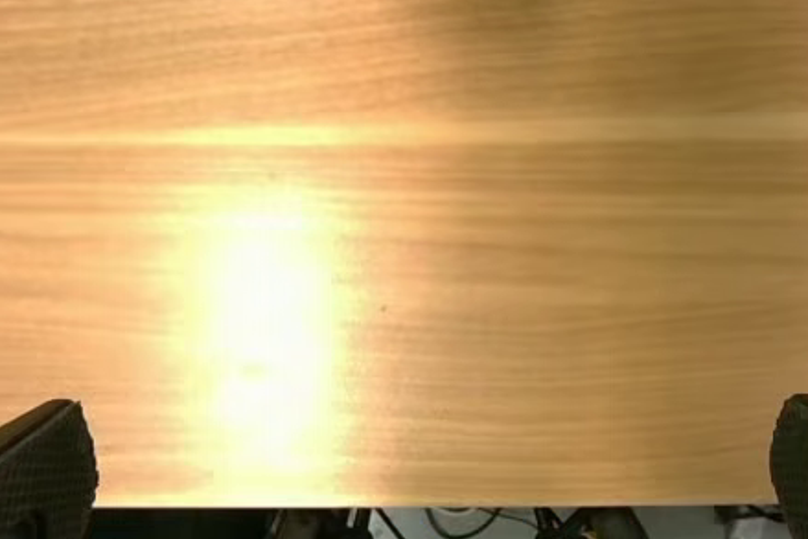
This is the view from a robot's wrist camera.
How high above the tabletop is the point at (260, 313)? 0.0 in.
